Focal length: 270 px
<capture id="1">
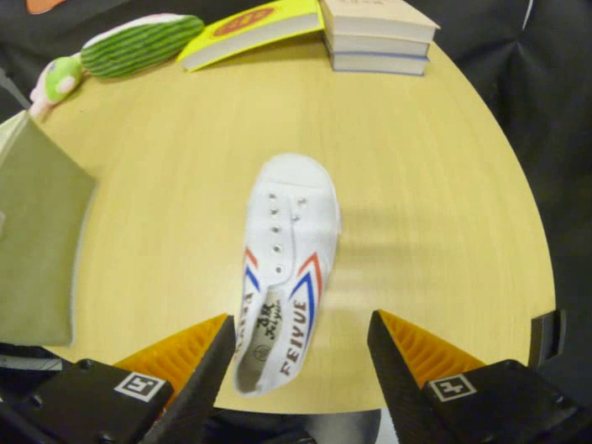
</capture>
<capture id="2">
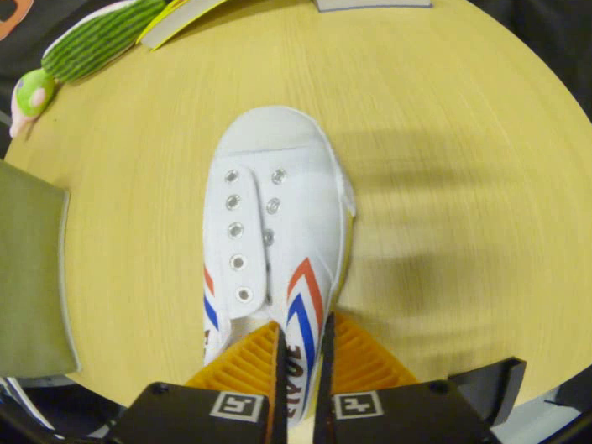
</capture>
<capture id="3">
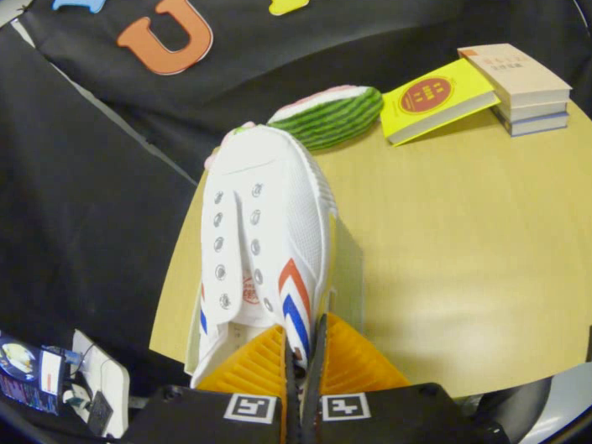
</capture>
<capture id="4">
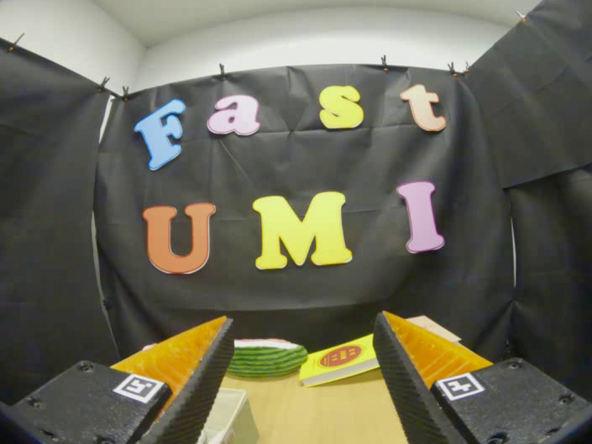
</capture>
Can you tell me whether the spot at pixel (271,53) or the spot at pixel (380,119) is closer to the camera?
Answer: spot at pixel (380,119)
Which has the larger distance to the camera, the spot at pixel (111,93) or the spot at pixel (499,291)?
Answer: spot at pixel (111,93)
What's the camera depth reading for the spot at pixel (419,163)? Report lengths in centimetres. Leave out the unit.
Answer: 97.7
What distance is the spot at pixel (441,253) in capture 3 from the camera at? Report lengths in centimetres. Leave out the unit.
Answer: 38.8
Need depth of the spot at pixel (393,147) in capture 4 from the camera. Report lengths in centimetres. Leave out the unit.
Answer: 98.2
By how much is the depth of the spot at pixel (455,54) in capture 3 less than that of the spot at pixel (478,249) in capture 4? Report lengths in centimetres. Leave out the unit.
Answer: 37.2
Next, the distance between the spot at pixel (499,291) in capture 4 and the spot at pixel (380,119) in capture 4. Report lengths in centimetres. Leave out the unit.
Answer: 98.5
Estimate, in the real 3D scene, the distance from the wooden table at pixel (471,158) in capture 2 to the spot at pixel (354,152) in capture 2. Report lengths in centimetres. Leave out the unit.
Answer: 9.4
